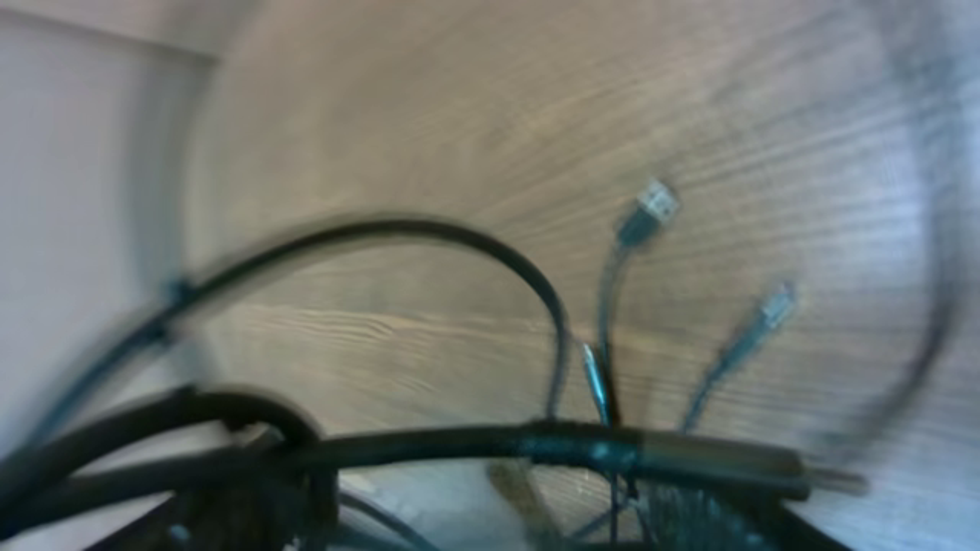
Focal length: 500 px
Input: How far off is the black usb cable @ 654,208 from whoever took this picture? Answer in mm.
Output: 239
